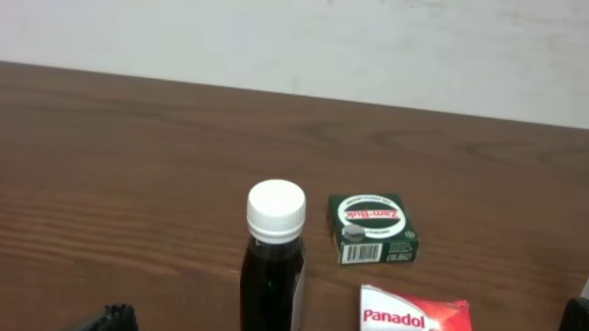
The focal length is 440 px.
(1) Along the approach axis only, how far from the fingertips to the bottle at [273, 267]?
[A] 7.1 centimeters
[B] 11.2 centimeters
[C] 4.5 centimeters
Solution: [B]
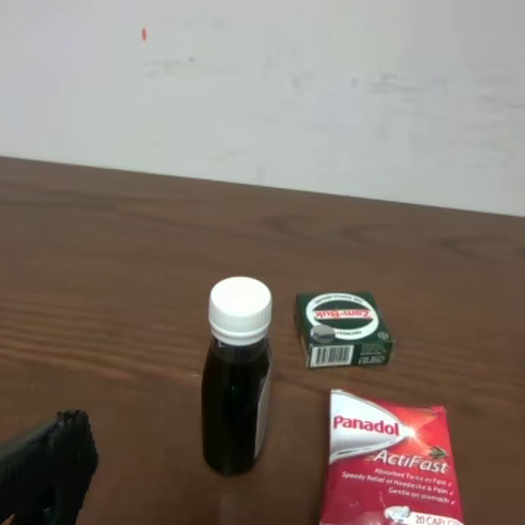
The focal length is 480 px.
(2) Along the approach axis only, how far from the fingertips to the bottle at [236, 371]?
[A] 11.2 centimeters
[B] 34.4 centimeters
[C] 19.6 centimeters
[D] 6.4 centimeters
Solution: [A]
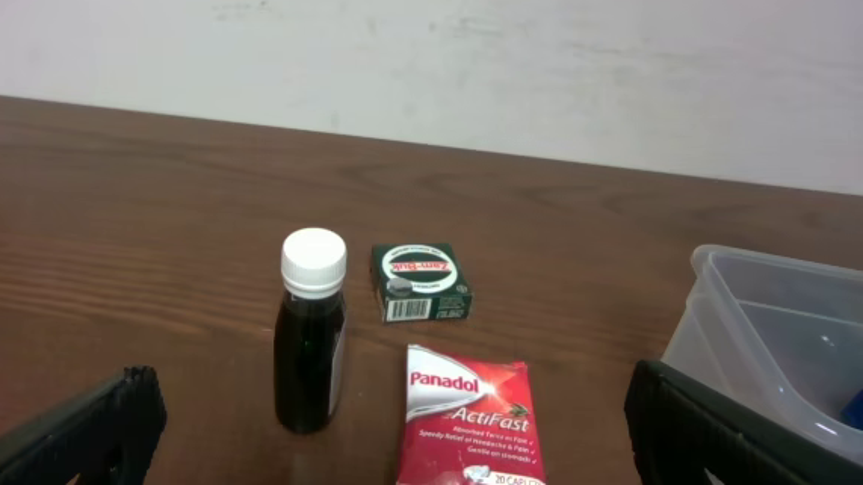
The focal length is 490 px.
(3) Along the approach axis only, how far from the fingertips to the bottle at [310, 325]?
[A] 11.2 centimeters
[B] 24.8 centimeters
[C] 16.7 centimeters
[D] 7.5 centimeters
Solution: [A]
